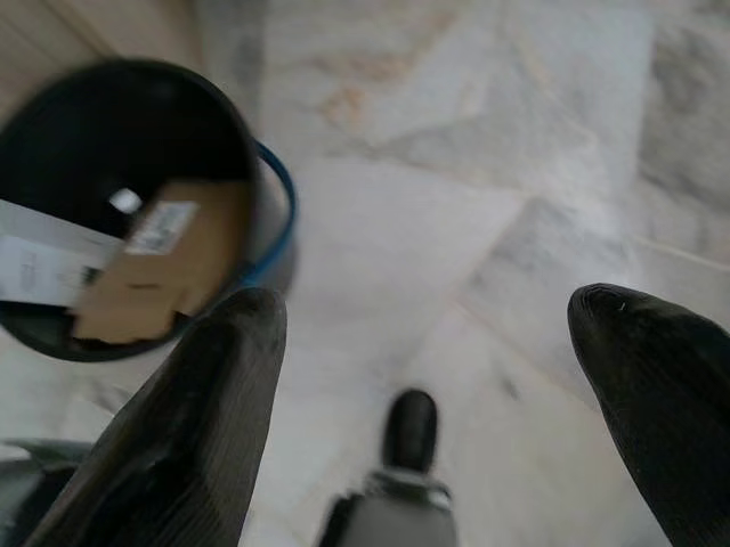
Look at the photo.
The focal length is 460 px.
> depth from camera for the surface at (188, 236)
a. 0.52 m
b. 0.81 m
a. 0.52 m
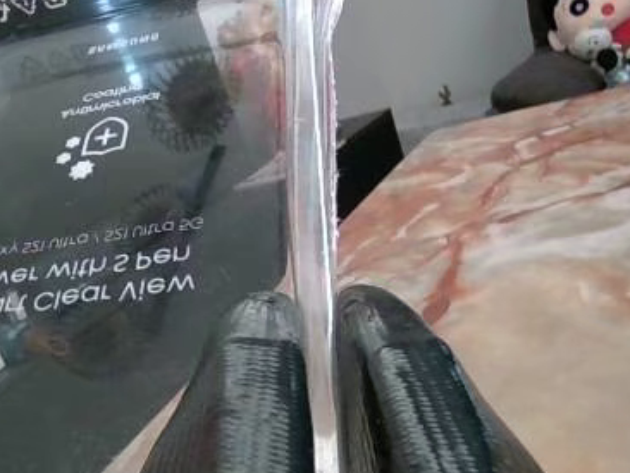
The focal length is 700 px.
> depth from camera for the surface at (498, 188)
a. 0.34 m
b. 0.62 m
b. 0.62 m
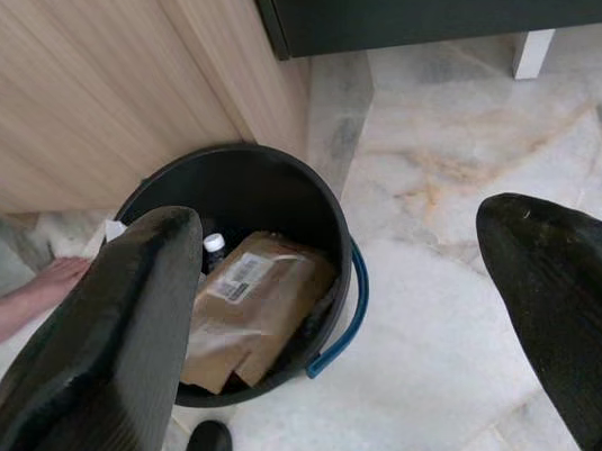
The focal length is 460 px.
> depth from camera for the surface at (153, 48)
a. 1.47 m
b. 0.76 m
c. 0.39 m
c. 0.39 m
